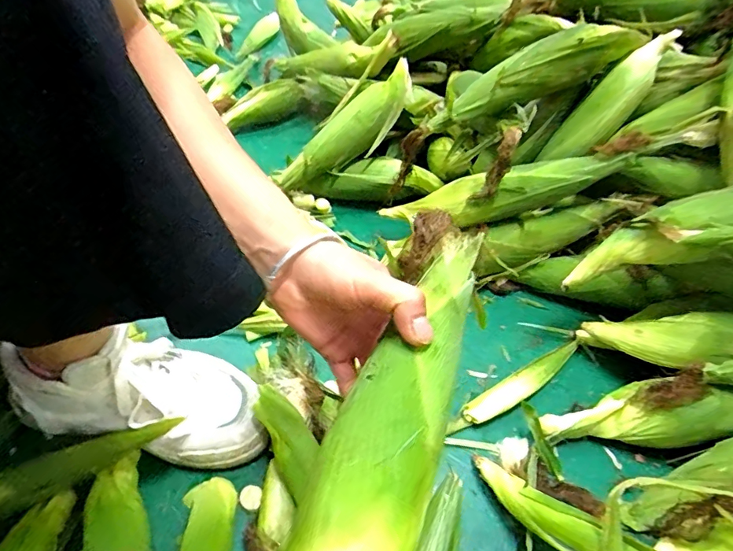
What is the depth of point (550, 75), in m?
0.551
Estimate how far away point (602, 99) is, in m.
0.574
